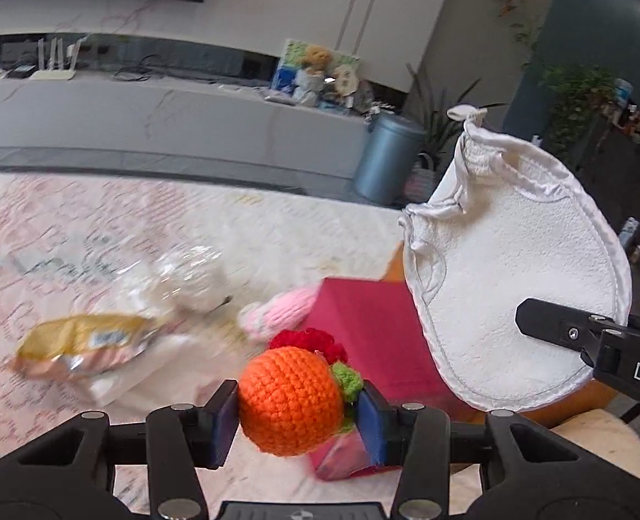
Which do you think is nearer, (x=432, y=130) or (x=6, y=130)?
(x=6, y=130)

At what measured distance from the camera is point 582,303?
169 mm

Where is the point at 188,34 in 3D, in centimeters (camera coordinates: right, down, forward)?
(-55.9, -100.5, 155.1)

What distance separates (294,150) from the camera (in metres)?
1.799

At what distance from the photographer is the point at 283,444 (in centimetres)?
12.0

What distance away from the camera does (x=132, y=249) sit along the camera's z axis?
442 mm

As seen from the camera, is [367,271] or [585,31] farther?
[585,31]

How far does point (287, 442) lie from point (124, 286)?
277 mm

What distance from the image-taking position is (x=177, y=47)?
158.1 centimetres

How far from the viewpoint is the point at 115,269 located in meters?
0.407

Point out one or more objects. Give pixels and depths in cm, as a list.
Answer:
- crocheted orange (291,401): 12.1 cm

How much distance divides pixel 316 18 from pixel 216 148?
0.772 m

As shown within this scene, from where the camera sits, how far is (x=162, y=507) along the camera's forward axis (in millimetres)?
57

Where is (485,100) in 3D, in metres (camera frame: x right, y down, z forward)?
(0.994, -0.964, 2.198)

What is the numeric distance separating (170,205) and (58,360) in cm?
34.0

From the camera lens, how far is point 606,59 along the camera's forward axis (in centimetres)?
217.6

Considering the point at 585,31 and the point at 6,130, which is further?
the point at 585,31

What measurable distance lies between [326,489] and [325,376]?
0.204 m
